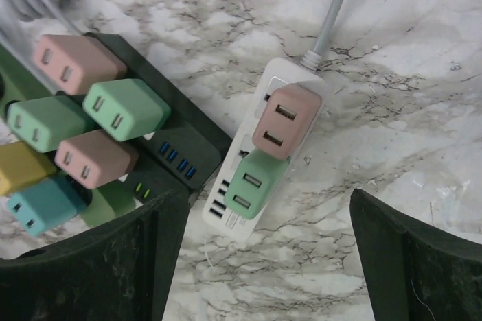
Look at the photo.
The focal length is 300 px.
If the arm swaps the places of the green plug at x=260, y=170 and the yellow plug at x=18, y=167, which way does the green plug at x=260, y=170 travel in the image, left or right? left
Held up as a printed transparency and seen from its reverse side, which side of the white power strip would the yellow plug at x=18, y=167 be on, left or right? right
